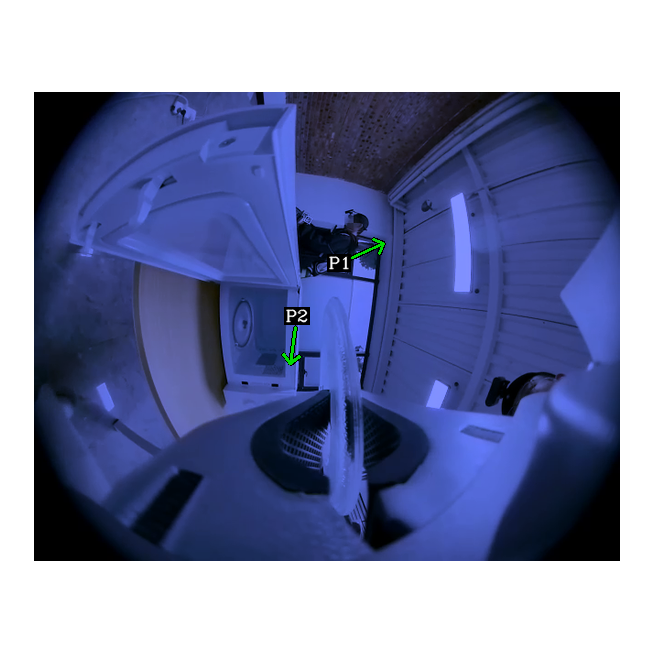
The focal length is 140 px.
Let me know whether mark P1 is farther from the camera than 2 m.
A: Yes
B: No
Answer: A
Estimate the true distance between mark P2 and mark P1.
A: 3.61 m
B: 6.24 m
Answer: A
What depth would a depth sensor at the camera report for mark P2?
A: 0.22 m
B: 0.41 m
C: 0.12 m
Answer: B
